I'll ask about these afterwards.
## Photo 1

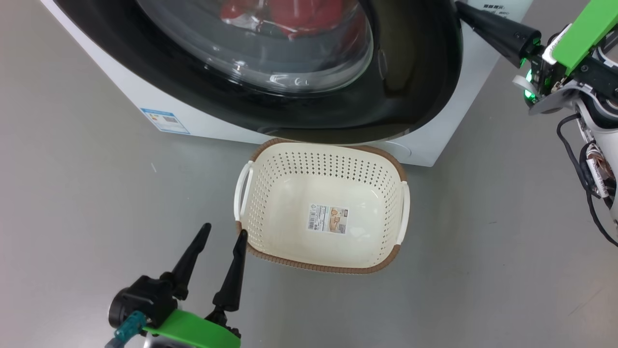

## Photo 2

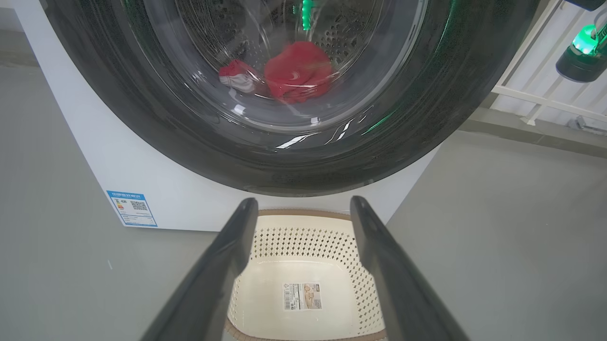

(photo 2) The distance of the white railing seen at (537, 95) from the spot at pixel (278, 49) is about 1754 mm.
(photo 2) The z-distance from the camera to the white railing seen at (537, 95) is 1351 mm.
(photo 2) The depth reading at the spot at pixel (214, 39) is 358 mm.
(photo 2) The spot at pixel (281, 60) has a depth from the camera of 394 mm.
